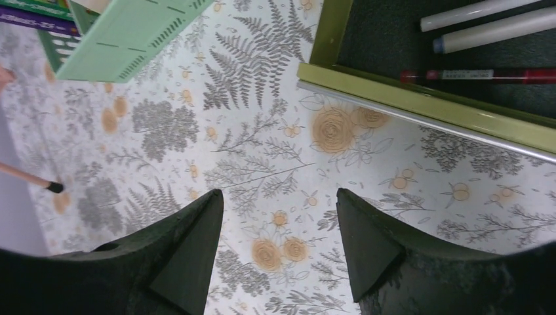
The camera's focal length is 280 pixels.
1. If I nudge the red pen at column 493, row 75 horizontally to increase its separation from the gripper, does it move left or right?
right
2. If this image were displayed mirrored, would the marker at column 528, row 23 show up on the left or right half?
left
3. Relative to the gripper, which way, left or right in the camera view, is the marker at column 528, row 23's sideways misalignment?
right
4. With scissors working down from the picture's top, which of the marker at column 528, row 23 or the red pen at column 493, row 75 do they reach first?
the marker
